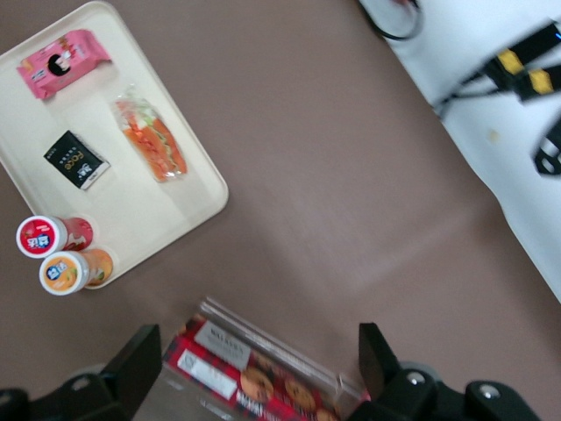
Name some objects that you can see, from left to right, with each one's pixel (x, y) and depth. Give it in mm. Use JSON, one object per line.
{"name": "pink snack package", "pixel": [75, 53], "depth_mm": 478}
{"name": "small black box", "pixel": [81, 166], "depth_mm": 480}
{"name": "white plastic tray", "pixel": [133, 217], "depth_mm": 507}
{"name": "wrapped orange sandwich", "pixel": [137, 118], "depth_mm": 509}

